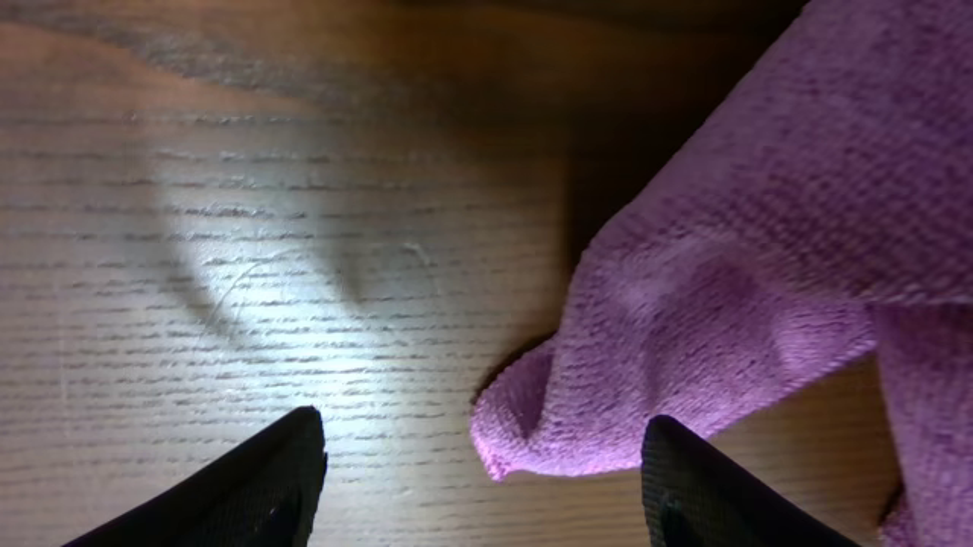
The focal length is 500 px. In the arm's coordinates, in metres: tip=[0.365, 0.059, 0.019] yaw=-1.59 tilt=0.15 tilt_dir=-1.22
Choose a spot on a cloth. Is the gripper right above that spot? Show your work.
Cloth: at (809, 272)
Where the gripper would land: (464, 362)
Offset right in the image ≈ 0.041 m
Offset up in the image ≈ 0.044 m
Image right, in the arm's axes = (cos(yaw), sin(yaw)) = (cos(-1.59), sin(-1.59)) = (-0.019, -1.000)
Image up, in the arm's axes = (-sin(yaw), cos(yaw)) = (1.000, -0.019)
Move = offset right × image right + offset up × image up = 0.041 × (-0.019, -1.000) + 0.044 × (1.000, -0.019) = (0.043, -0.042) m
New position = tip + move = (0.365, 0.059) + (0.043, -0.042) = (0.408, 0.017) m
Distance to move = √(0.043² + (-0.042)²) = 0.060 m
Lined up (within 0.02 m)? 0.060 ≥ 0.02, so no
